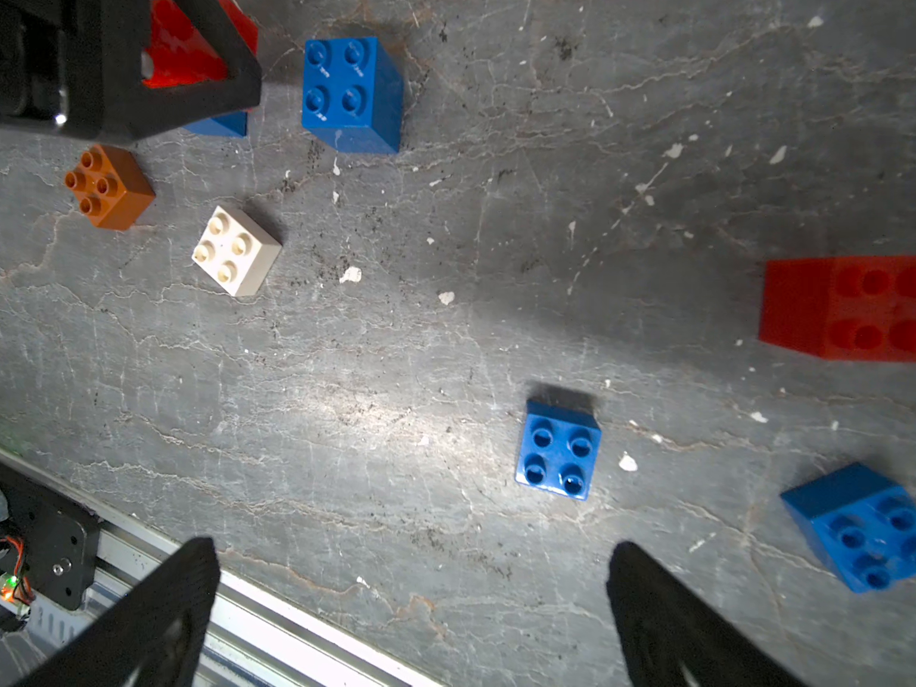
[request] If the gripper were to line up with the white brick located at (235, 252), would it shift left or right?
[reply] Left
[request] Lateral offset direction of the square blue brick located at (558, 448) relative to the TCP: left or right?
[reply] Right
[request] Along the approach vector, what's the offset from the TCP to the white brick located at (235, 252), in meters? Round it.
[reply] About 0.13 m
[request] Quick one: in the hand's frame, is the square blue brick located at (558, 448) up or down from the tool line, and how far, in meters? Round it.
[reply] Down 0.03 m
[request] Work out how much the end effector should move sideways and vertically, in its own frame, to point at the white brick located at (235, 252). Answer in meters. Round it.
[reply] Left 0.09 m, up 0.03 m
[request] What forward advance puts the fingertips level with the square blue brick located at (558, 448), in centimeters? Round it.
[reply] About 7 cm
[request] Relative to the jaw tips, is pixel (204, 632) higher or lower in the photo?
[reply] Lower
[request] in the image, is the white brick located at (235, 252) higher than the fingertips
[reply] Yes
